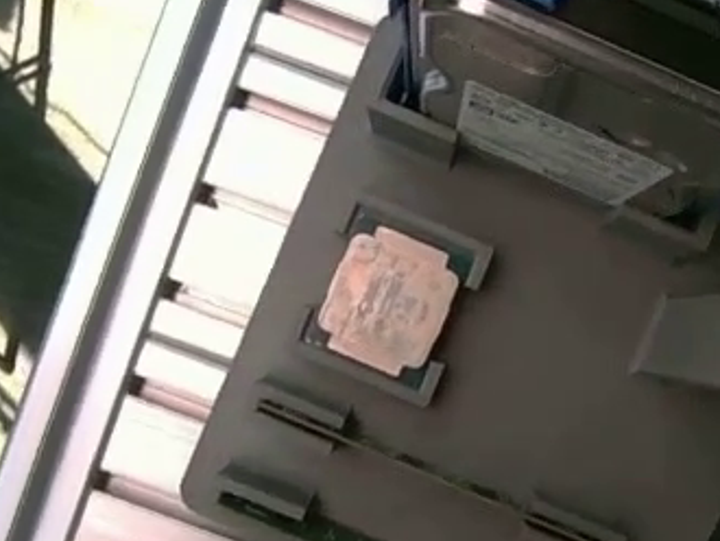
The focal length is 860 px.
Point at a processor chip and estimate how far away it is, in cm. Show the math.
Location: (382, 315)
Edges: (362, 362), (413, 241)
Size in pixels = √((413 − 362)² + (362 − 241)²) = 131 px
Physical size ≈ 4.8 cm
Depth = focal length × physical size ÷ size in pixels = 860 × 4.8 ÷ 131 = 31.5 cm
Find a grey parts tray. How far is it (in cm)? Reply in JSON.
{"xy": [537, 409], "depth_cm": 33.0}
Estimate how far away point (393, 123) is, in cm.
29.9
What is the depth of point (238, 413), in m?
0.329
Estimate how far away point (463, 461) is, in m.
0.329
